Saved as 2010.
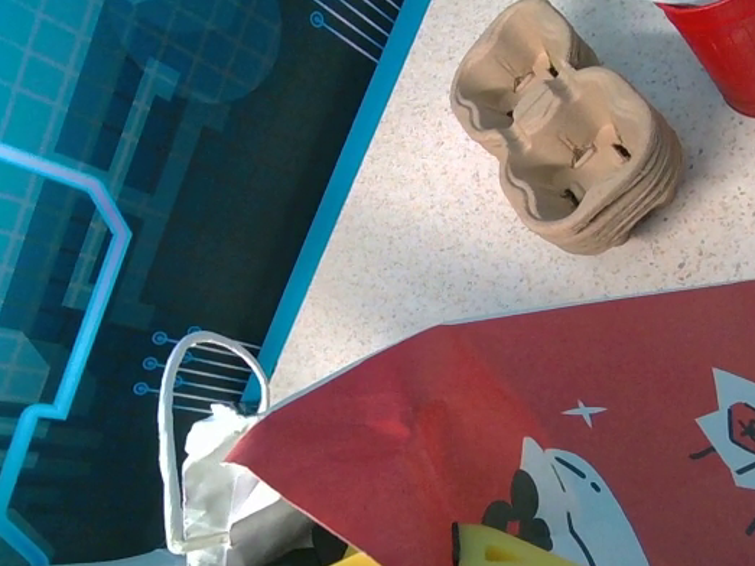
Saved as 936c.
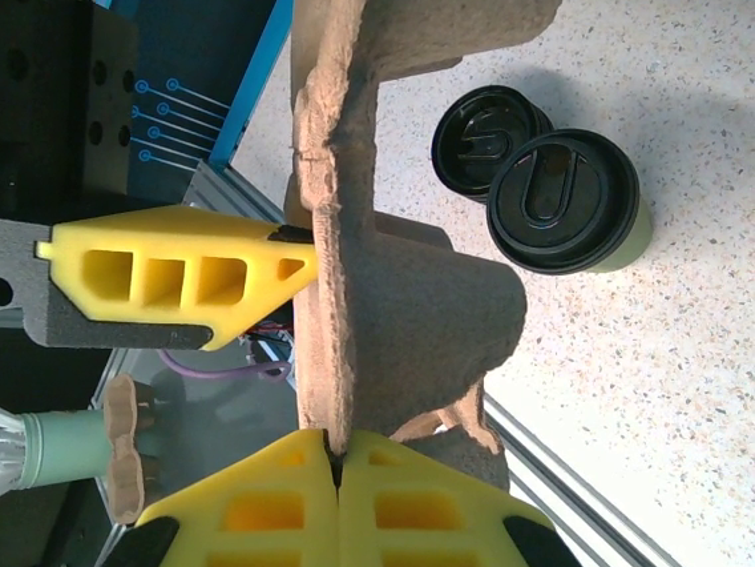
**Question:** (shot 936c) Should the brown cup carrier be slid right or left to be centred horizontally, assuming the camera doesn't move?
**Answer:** right

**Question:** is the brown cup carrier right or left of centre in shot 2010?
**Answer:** right

